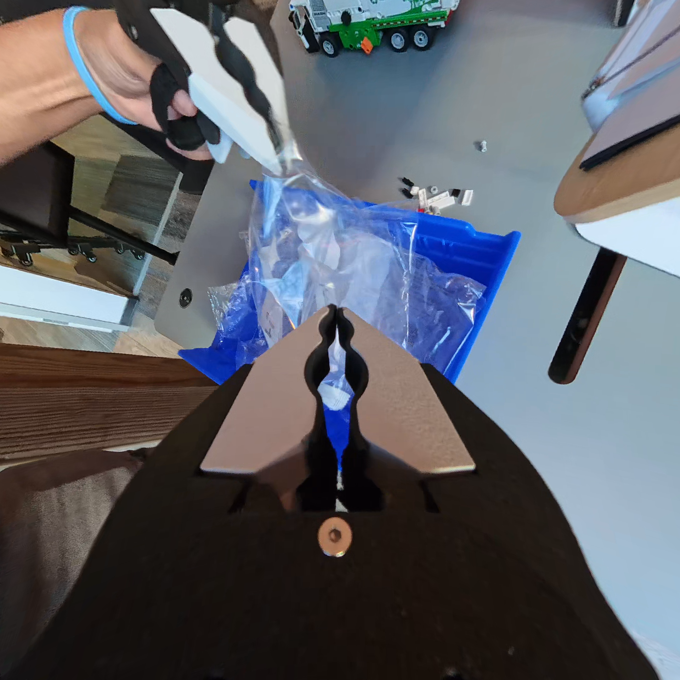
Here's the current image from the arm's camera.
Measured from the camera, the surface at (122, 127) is 0.609 metres away.
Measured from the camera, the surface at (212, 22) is 0.184 metres away.
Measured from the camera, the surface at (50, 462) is 0.318 metres away.
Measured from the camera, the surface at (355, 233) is 0.170 metres away.
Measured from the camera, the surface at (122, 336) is 1.855 metres away.
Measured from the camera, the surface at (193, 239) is 0.511 metres away.
